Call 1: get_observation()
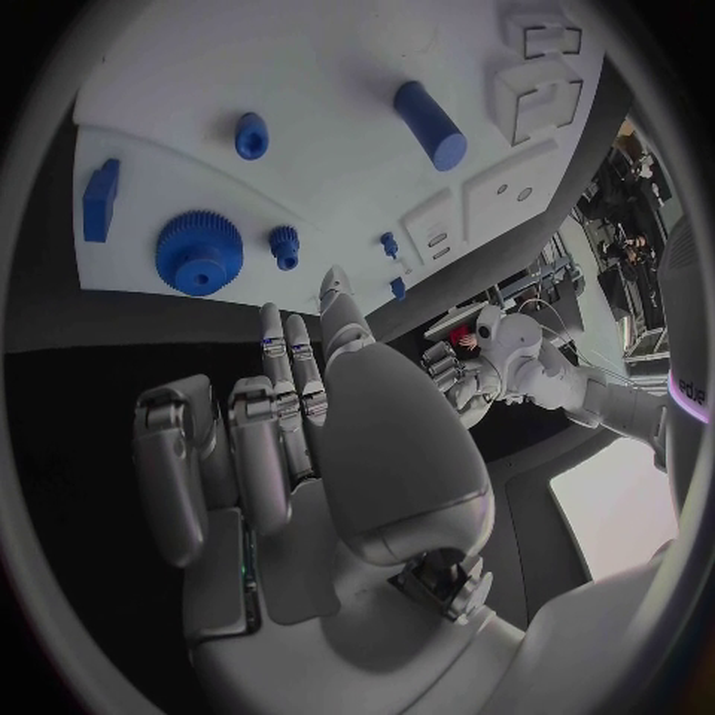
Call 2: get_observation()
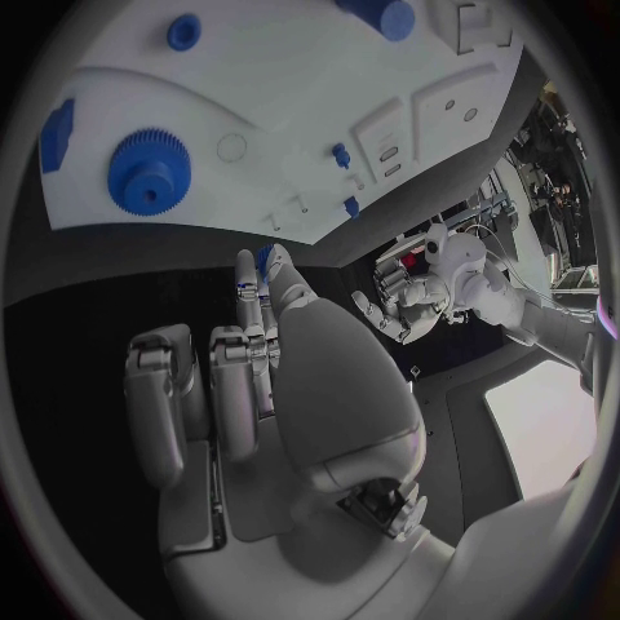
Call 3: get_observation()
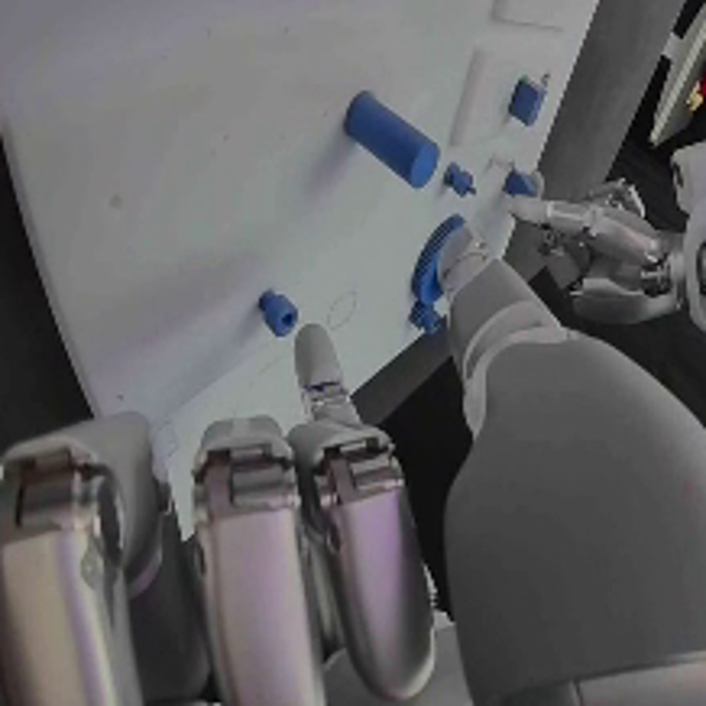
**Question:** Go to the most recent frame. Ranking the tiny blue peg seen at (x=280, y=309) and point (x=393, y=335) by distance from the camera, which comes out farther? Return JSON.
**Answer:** {"answer": "point (x=393, y=335)"}

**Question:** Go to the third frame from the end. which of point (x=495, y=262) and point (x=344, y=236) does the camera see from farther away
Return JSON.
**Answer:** {"answer": "point (x=495, y=262)"}

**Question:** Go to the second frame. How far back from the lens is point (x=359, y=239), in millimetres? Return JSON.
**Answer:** {"answer_mm": 470}

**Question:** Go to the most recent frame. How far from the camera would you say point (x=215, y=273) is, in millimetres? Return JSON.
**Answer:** {"answer_mm": 160}

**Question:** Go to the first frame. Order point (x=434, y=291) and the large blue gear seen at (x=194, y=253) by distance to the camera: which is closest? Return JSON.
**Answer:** {"answer": "large blue gear seen at (x=194, y=253)"}

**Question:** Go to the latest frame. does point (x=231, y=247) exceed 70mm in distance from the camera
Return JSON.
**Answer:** {"answer": true}

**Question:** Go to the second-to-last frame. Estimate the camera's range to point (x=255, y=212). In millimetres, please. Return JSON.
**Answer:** {"answer_mm": 187}

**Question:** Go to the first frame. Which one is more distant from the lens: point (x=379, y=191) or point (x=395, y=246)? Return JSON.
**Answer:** {"answer": "point (x=395, y=246)"}

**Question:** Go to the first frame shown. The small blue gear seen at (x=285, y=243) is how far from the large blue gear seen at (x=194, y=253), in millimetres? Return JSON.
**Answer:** {"answer_mm": 61}

